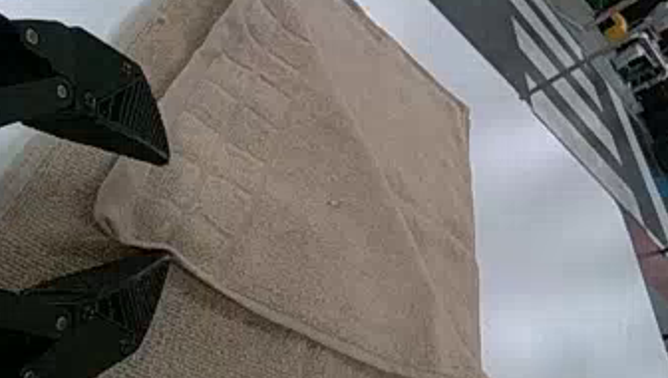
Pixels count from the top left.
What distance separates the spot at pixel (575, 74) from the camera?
213.6 in

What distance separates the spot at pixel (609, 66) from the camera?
277.2 in

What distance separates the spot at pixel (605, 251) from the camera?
26.8 in

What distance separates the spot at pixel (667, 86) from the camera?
280.5 in

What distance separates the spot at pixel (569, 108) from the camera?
179.4 in

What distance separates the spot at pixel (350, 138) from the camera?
13.0 in

